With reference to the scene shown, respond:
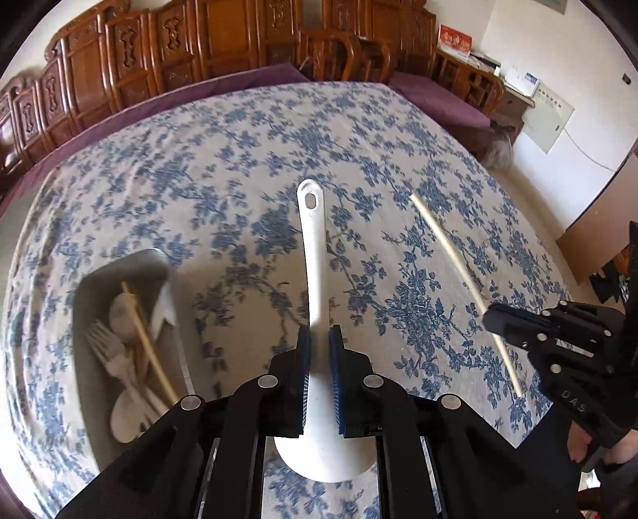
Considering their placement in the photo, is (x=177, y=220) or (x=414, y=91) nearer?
(x=177, y=220)

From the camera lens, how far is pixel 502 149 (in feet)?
3.99

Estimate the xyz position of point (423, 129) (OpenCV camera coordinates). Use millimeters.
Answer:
(216, -274, 443)

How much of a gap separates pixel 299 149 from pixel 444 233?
0.788 feet

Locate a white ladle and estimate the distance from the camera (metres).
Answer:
(314, 254), 0.136 metres

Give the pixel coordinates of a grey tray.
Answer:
(86, 380)

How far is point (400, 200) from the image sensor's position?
31.4cm

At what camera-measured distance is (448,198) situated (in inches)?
13.02

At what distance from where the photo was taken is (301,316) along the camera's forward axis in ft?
0.73

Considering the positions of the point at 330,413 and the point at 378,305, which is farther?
the point at 378,305

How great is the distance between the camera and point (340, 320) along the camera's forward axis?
224 millimetres

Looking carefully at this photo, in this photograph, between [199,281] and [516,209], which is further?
[516,209]

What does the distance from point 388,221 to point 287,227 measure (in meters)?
0.12

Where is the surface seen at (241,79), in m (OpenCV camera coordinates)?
(-0.315, -0.736, 0.794)

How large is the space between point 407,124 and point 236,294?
0.46 meters

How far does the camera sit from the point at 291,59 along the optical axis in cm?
90.8

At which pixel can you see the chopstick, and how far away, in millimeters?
(451,254), 276 millimeters

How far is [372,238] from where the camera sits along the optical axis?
10.85 inches

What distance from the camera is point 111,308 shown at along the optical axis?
0.19m

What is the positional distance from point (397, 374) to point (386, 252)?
12.9 cm
